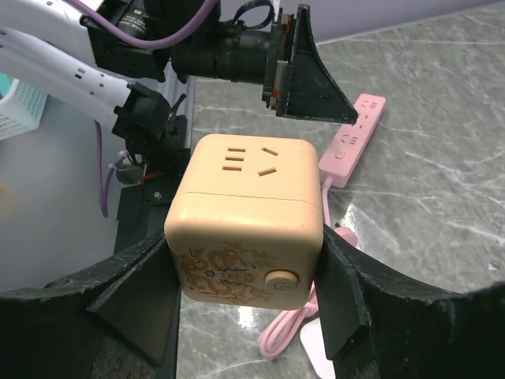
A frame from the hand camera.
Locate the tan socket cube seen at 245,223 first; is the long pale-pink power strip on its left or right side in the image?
right
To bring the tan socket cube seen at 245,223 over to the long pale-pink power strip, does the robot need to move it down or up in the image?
up
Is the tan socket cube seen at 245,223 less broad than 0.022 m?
no
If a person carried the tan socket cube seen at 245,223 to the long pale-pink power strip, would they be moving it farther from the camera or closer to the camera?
farther
